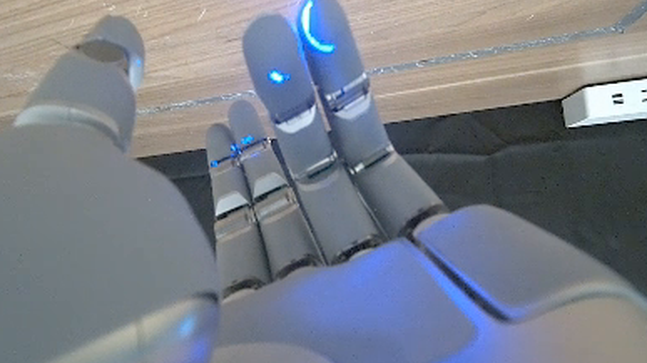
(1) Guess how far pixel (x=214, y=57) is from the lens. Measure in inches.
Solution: 13.7 in
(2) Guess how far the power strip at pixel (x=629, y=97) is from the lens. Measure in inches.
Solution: 22.5 in
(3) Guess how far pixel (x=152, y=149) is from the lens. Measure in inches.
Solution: 27.2 in
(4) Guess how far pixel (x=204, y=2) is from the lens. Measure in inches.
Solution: 10.3 in
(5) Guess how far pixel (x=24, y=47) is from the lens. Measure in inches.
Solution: 11.3 in
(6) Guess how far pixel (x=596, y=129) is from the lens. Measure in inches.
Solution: 25.1 in
